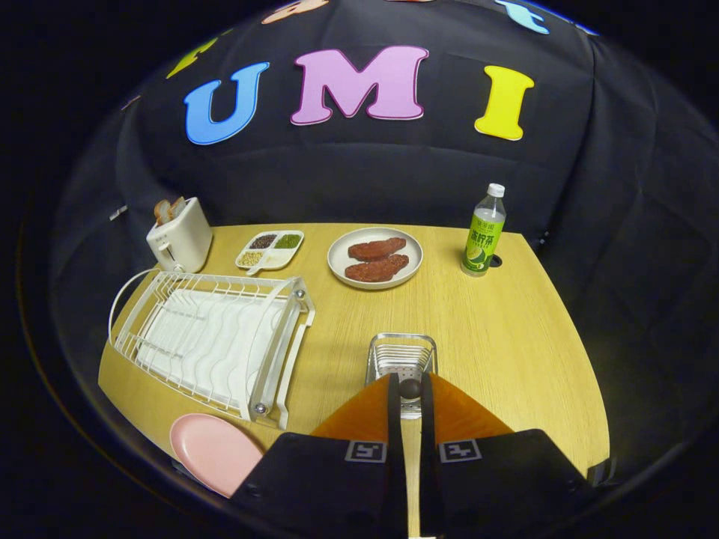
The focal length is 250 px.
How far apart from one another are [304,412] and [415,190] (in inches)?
25.84

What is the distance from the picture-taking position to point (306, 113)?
519 millimetres

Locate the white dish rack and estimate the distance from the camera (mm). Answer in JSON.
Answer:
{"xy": [212, 337], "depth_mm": 377}

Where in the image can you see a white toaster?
(180,236)

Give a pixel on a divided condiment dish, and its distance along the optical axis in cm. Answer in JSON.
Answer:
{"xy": [270, 248], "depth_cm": 57.1}

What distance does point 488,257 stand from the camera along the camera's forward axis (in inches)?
16.59

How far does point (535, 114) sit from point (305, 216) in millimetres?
789

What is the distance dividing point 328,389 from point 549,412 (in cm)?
32.1

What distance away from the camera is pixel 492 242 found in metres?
0.398

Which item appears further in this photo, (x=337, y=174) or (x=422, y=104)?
(x=337, y=174)

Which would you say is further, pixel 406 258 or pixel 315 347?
pixel 406 258

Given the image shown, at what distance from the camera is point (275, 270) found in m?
0.524

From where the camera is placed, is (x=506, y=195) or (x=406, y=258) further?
(x=506, y=195)

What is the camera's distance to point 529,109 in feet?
1.393

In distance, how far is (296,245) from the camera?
573 millimetres

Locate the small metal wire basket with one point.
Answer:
(401, 354)

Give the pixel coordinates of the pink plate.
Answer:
[210, 449]

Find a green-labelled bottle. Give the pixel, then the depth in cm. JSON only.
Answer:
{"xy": [484, 233], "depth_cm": 39.0}

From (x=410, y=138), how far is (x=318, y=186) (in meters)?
0.296

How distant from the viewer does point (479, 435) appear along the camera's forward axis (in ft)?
0.208

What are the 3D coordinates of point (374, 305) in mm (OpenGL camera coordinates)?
(24, -72, -422)

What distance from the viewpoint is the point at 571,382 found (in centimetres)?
23.4

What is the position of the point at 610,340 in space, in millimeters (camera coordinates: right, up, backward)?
(809, -272, -450)
